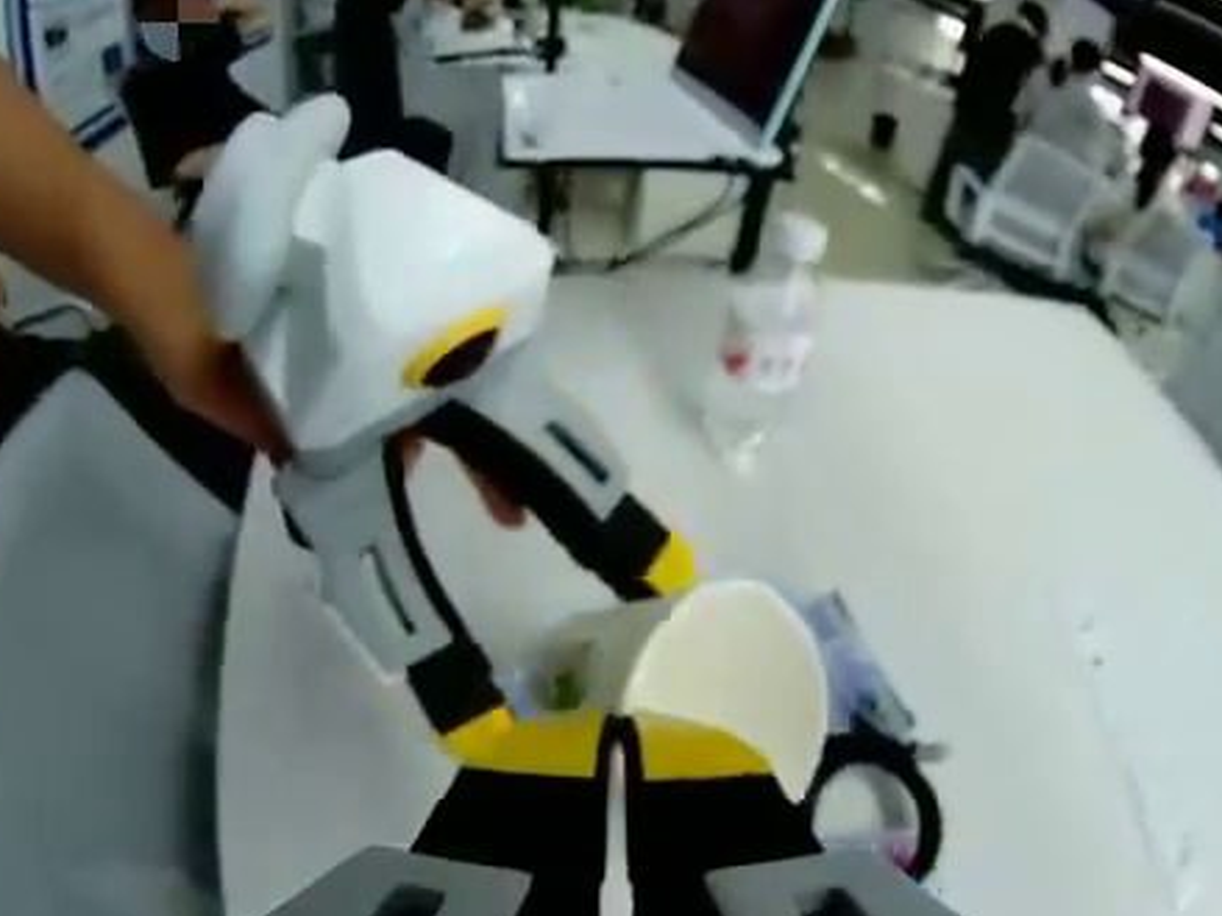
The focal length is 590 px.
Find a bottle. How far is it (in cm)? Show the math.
Location: (769, 329)
Endpoints: (724, 328), (810, 350)
Apparent span = √((810 − 724)² + (350 − 328)²) = 89 px
Physical span ≈ 5.8 cm
Distance from the camera = focal length × physical span ÷ apparent span = 590 × 5.8 ÷ 89 = 38.4 cm
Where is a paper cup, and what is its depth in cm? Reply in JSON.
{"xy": [722, 652], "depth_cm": 14.0}
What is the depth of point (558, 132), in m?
0.507
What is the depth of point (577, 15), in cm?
262.1
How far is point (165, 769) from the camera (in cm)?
22.3
